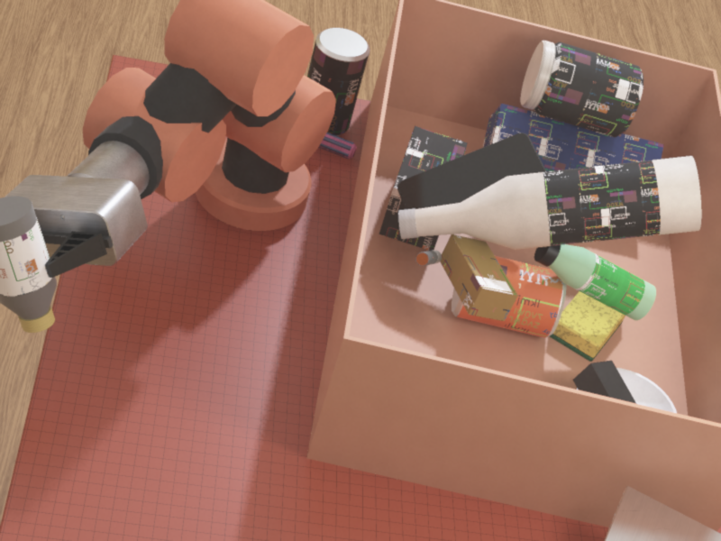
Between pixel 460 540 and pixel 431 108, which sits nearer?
pixel 460 540

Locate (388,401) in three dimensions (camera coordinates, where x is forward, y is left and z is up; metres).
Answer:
(1.175, -0.026, -0.119)

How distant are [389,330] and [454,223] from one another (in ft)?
0.466

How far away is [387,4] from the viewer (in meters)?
3.251

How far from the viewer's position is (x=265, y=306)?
4.511 ft

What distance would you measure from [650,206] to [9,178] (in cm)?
154.8

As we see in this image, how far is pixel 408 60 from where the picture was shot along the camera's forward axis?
1632mm

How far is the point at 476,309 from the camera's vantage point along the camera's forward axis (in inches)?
50.50

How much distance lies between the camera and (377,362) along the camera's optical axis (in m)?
1.143

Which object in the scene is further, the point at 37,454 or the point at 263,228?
the point at 263,228

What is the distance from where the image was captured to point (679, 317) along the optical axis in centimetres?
149.5

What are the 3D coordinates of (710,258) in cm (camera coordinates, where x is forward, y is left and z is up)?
(143.9, -38.9, 1.4)

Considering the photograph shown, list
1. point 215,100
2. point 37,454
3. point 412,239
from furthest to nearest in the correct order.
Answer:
point 412,239
point 215,100
point 37,454

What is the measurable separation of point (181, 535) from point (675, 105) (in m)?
0.859

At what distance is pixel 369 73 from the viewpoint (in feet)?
9.884

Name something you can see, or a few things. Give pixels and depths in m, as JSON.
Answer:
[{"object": "jar", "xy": [582, 87], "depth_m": 1.496}, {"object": "bottle", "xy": [571, 206], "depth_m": 1.291}]

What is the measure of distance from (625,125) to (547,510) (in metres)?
0.496

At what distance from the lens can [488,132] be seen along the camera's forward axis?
1611mm
